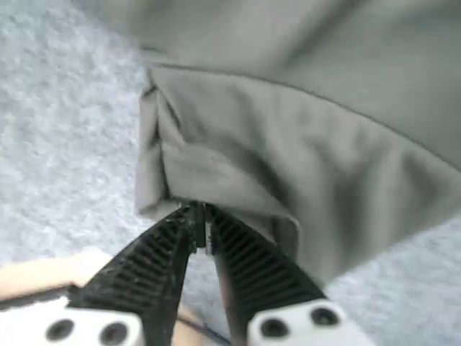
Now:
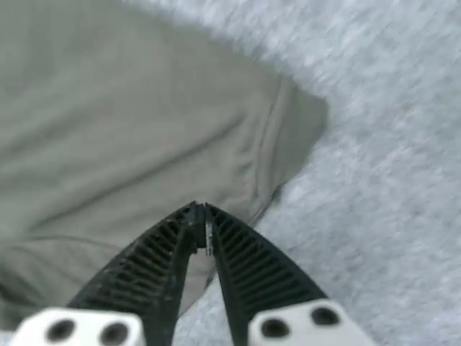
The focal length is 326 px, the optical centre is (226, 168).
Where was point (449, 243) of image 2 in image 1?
out of view
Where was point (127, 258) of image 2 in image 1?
on the gripper
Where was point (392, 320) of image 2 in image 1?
out of view
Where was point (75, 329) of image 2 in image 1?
on the gripper
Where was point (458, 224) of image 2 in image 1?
out of view
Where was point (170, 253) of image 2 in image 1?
on the gripper
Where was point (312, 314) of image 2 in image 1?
on the gripper
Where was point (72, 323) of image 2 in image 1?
on the gripper
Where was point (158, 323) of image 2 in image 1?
on the gripper
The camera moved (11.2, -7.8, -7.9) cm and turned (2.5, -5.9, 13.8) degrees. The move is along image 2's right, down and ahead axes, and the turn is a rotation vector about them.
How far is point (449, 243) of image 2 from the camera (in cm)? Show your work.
Same point in image 1: out of view, so can't triangulate
Depth by eye: about 19.6 cm
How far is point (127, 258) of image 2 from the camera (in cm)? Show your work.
Same point in image 1: it moves with the camera, so can't triangulate
Depth by eye: about 9.7 cm
